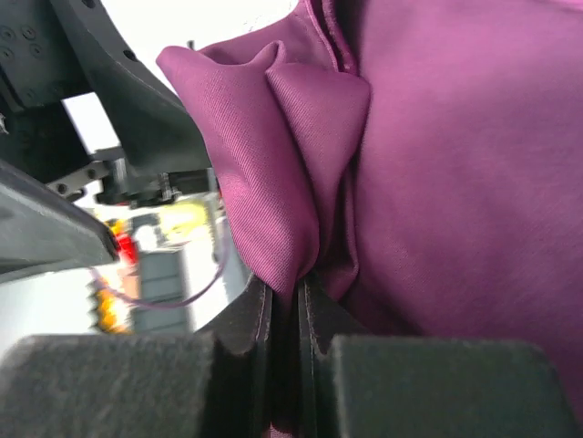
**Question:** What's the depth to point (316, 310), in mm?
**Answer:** 91 millimeters

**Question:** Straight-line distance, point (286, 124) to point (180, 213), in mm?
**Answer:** 824 millimeters

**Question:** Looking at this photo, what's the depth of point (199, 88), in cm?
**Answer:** 10.7 centimeters

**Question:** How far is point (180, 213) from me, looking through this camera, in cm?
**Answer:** 88.8 centimeters

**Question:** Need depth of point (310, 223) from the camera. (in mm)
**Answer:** 111 millimeters

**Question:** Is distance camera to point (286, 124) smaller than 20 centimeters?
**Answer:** yep

